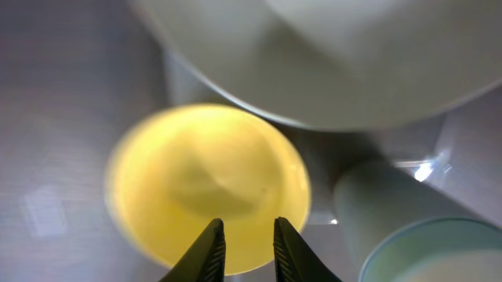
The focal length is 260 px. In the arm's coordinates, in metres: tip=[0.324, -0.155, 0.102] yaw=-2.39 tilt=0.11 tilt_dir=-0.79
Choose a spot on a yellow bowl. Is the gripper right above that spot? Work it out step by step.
Yellow bowl: at (206, 164)
Going straight down, the gripper lands at: (250, 143)
Gap right in the image ≈ -0.034 m
Gap up in the image ≈ -0.017 m
Image right, in the arm's axes = (cos(yaw), sin(yaw)) = (cos(-2.39), sin(-2.39)) = (-0.731, -0.683)
Image up, in the arm's axes = (-sin(yaw), cos(yaw)) = (0.683, -0.731)
Move = gap right · image right + gap up · image up = -0.034 · (-0.731, -0.683) + (-0.017) · (0.683, -0.731) = (0.013, 0.036) m
New position = tip + move = (0.324, -0.155) + (0.013, 0.036) = (0.337, -0.119) m
Distance to move = √(0.013² + 0.036²) = 0.038 m
Lined up (within 0.02 m)? 0.038 ≥ 0.02, so no
